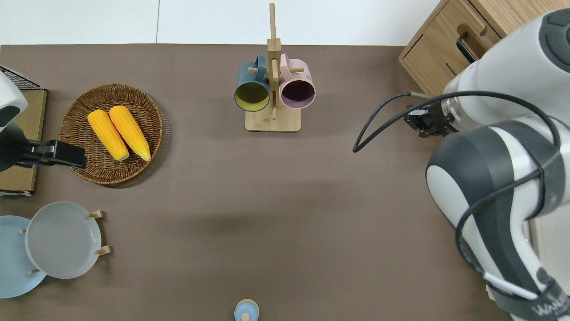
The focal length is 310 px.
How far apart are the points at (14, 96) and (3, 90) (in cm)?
1.3
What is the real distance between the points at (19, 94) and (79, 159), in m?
0.141
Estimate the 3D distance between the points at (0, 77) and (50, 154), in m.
0.113
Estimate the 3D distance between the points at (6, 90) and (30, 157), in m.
0.120
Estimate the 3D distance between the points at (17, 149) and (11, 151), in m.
0.009
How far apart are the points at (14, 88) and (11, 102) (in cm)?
2.0
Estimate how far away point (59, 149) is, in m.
0.438
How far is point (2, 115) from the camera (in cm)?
35.1
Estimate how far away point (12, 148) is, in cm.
39.7
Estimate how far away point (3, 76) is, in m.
0.360
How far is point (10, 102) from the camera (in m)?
0.349
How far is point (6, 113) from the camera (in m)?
0.352
